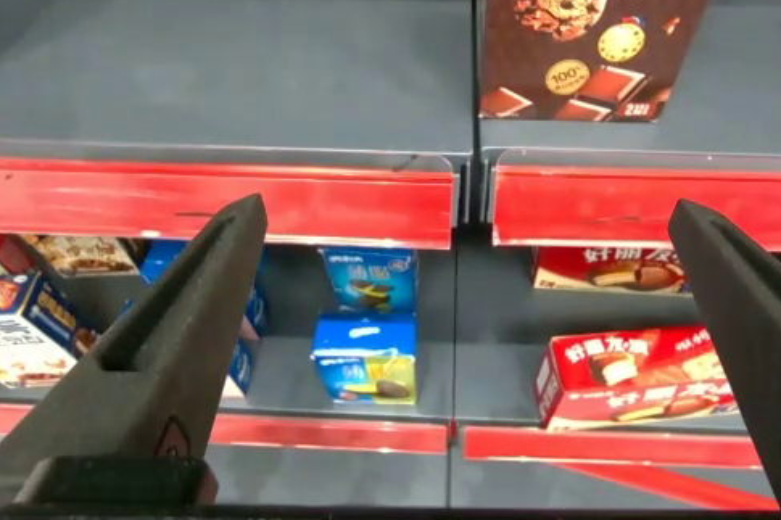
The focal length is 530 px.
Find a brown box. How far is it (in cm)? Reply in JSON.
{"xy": [598, 21], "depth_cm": 22.4}
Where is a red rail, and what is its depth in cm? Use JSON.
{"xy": [187, 198], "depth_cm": 26.3}
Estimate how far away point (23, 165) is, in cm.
25.4
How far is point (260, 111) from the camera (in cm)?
27.9
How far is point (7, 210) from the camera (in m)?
0.269
